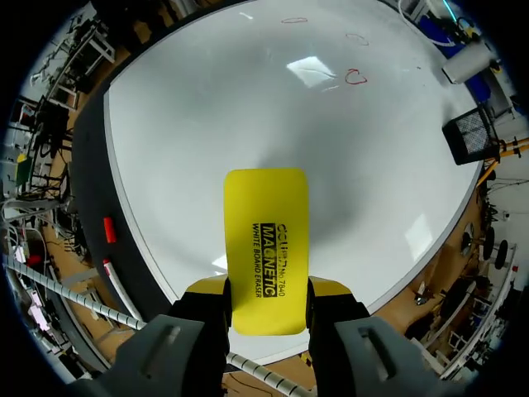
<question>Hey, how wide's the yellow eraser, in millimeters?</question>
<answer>43 mm</answer>
